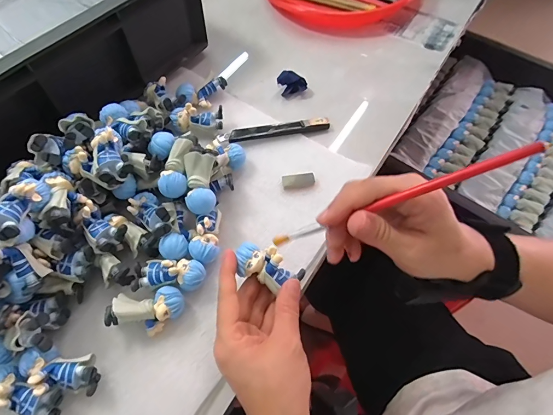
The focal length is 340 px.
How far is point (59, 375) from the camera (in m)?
0.26
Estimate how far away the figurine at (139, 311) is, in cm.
29.2
